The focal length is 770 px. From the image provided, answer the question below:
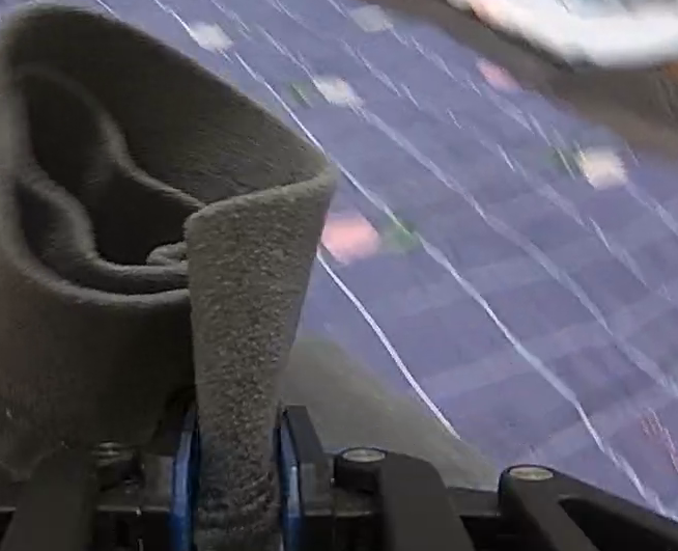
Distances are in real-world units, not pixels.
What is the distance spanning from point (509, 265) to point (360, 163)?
170 millimetres

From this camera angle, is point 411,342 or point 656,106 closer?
point 411,342

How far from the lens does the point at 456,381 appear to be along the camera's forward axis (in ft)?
1.282

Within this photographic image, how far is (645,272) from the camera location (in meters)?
0.487

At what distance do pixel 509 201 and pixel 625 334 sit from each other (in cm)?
16.0

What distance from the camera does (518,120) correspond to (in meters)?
0.675

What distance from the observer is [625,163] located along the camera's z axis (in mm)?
604

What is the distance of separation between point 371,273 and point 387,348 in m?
0.073

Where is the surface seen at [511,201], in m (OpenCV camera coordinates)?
(0.128, -0.053, 0.558)

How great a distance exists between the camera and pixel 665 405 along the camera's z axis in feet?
1.246

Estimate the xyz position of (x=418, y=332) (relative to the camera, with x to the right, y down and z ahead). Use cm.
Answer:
(4.4, 3.1, 42.2)

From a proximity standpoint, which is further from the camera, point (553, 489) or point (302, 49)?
point (302, 49)

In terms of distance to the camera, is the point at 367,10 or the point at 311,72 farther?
the point at 367,10

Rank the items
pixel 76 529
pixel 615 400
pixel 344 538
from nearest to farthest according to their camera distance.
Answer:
pixel 76 529 < pixel 344 538 < pixel 615 400

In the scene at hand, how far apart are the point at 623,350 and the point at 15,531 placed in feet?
1.299

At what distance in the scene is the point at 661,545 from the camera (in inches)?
3.19

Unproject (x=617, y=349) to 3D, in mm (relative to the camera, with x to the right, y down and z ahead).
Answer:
(159, 42, 418)

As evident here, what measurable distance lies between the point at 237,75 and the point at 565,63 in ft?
1.473

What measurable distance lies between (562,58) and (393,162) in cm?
47.1

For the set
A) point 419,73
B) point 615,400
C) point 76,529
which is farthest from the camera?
point 419,73

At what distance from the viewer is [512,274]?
0.473 metres

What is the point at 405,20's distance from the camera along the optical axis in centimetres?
89.4

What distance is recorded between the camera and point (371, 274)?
0.469 m
